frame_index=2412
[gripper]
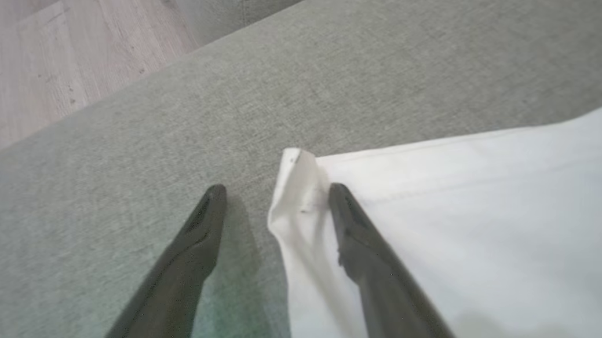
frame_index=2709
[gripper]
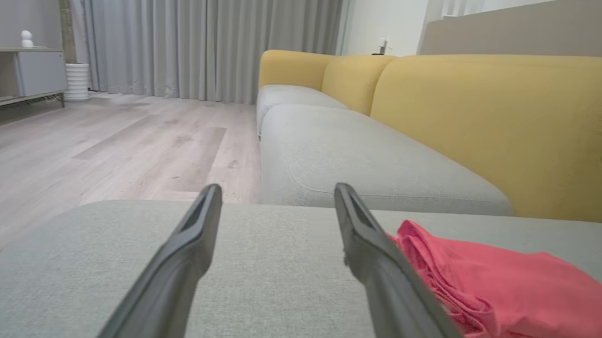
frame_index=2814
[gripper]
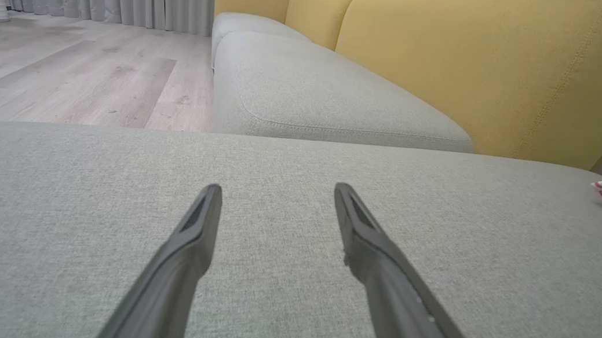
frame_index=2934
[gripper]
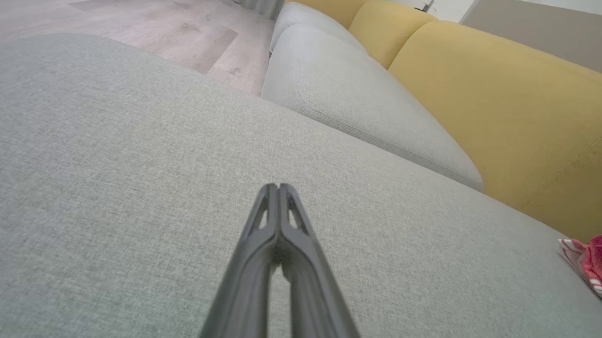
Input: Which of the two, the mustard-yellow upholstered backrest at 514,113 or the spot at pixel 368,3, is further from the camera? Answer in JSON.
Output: {"answer": "spot at pixel 368,3"}
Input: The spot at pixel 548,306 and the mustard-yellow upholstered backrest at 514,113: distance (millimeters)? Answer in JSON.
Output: {"answer_mm": 670}
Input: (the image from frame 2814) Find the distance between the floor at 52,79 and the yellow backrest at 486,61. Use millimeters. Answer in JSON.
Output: {"answer_mm": 1758}
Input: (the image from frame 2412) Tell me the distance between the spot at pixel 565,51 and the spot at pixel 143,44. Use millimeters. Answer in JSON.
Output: {"answer_mm": 707}
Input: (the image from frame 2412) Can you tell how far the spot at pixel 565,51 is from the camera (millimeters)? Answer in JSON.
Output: {"answer_mm": 120}
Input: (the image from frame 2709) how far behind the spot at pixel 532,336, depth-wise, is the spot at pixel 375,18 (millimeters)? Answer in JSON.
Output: {"answer_mm": 2249}
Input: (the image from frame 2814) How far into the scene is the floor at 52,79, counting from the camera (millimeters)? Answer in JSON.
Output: {"answer_mm": 1256}
